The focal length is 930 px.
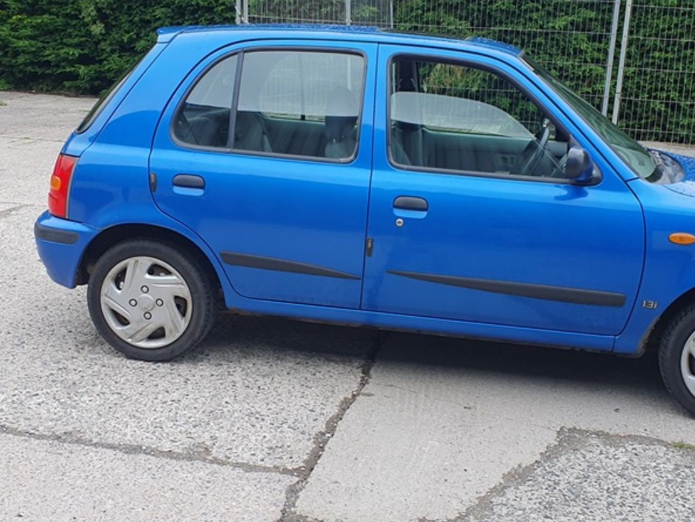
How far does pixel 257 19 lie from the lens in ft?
29.3

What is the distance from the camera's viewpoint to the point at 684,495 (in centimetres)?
355

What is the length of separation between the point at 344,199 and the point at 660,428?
5.77 ft

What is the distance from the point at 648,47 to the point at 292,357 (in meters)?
6.98

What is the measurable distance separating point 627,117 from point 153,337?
7.12 m

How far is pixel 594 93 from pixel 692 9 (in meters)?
1.39

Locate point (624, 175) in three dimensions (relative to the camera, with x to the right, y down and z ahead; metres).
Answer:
(1.24, -0.38, 4.17)

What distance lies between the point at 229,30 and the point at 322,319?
1.52m

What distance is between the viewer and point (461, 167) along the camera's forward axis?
4347mm

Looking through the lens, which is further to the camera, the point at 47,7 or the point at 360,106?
the point at 47,7

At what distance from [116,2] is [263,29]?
1190 centimetres

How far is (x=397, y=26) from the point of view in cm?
1055

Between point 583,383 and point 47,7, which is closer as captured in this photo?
point 583,383

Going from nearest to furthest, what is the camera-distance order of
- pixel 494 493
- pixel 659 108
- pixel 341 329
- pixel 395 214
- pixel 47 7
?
pixel 494 493 < pixel 395 214 < pixel 341 329 < pixel 659 108 < pixel 47 7

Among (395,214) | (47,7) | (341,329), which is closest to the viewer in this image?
(395,214)

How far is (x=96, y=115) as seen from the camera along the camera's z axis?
4.69 metres

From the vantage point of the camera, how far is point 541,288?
13.8ft

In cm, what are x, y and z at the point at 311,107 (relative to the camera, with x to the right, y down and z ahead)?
(-17, -74, 449)

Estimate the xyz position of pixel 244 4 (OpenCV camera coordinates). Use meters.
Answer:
(-0.94, -2.32, 8.46)

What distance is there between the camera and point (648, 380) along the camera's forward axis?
4.74 meters

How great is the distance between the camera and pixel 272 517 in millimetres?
3279

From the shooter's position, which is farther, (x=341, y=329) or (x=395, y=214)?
(x=341, y=329)

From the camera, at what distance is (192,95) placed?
4543 millimetres
